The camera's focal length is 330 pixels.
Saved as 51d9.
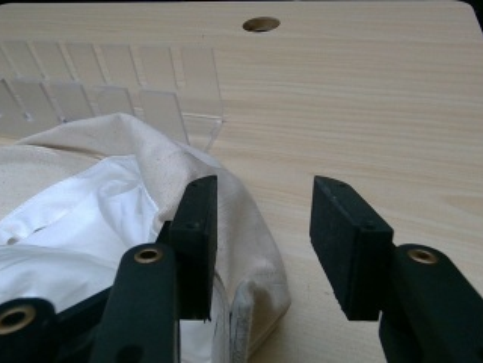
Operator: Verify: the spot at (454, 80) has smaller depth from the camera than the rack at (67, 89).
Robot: No.
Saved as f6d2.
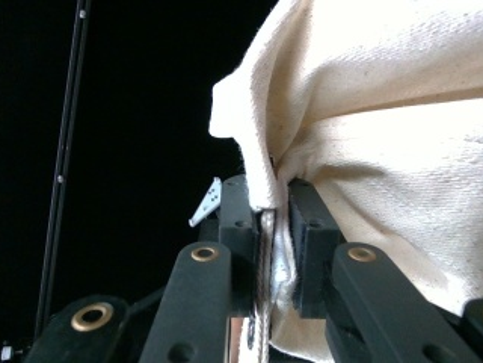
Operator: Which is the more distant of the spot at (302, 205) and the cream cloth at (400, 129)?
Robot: The cream cloth at (400, 129) is more distant.
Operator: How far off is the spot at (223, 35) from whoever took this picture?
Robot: Looks like 1.246 m.
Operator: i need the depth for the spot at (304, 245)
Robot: Roughly 0.083 m.
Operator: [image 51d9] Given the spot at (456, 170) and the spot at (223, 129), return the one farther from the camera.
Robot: The spot at (223, 129), it's more distant.
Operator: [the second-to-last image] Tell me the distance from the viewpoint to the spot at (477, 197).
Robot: 0.211 m.
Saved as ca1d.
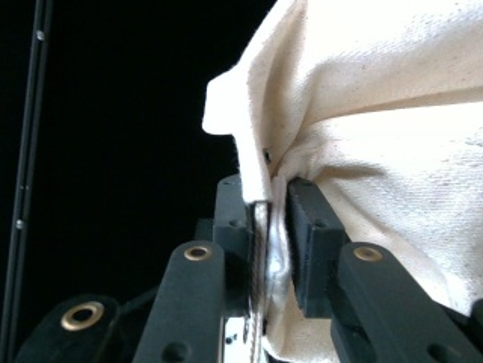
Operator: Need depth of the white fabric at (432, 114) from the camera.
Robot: Maybe 0.142 m.
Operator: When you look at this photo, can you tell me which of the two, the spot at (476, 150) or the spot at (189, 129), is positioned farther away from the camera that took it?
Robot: The spot at (189, 129).
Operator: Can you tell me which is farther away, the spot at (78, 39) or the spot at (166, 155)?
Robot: Looks like the spot at (166, 155).
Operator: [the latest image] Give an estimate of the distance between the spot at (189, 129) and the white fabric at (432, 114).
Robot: Close to 1.039 m.
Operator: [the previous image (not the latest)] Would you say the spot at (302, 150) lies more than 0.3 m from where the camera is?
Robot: No.
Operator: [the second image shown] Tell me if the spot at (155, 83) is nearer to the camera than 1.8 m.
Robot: Yes.
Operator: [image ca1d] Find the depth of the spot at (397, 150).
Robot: Roughly 0.141 m from the viewpoint.
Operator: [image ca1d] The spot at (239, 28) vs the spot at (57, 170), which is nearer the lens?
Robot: The spot at (57, 170), I think.
